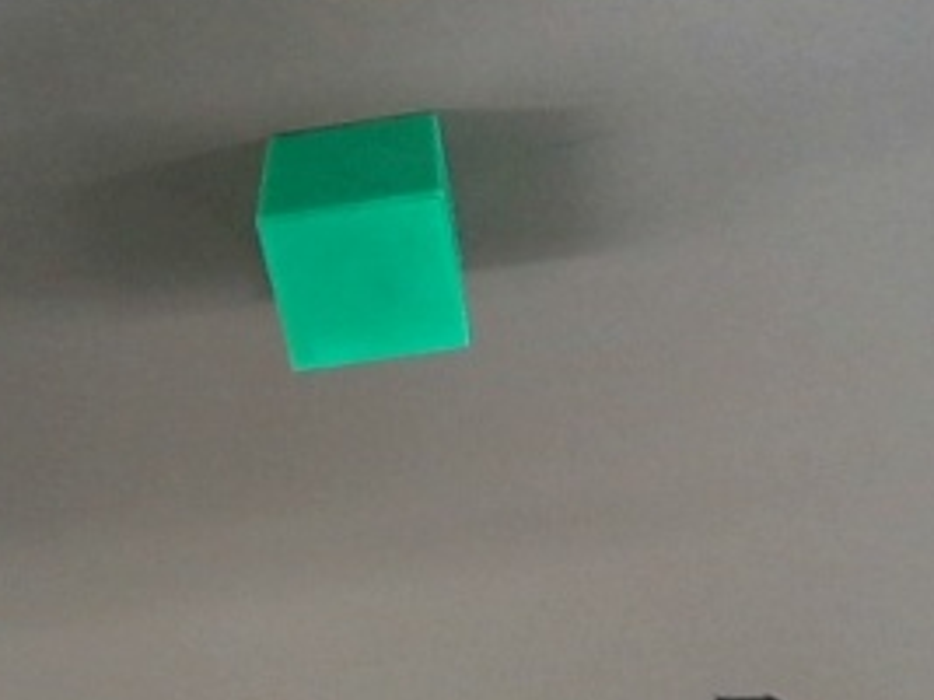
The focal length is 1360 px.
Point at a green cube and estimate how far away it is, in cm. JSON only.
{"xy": [355, 201], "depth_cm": 24.6}
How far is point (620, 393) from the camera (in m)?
0.308
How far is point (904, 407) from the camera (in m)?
0.310
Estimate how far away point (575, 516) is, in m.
0.326
